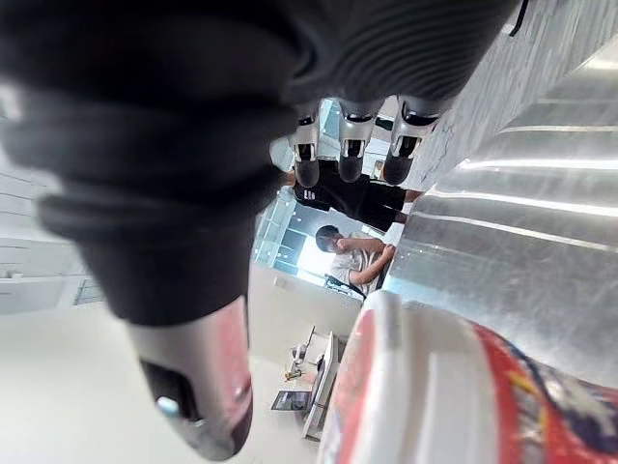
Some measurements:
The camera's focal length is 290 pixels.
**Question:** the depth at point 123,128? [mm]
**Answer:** 44 mm

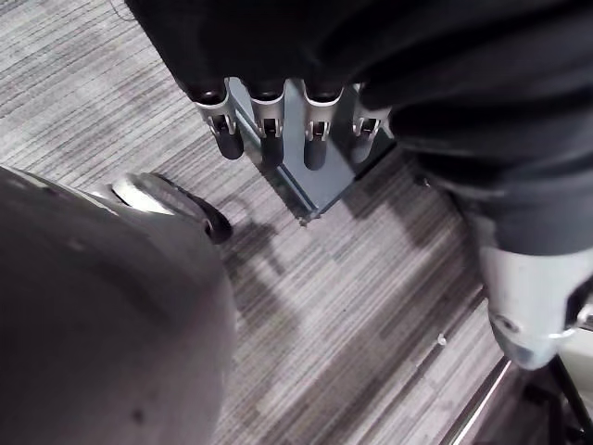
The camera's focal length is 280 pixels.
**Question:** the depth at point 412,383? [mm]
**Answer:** 676 mm

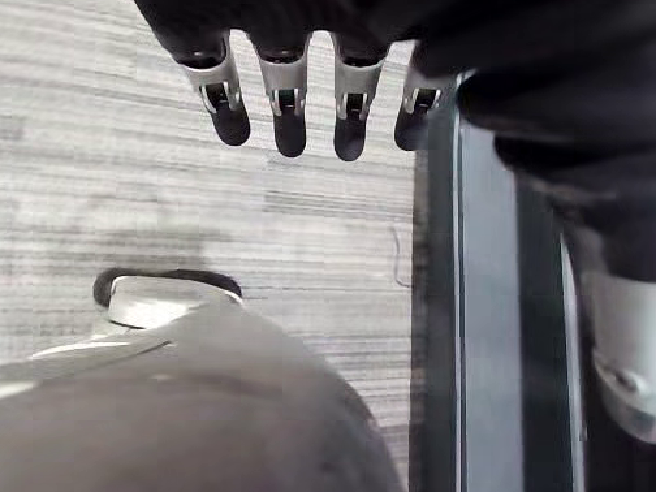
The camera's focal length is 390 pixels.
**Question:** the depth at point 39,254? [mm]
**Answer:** 508 mm

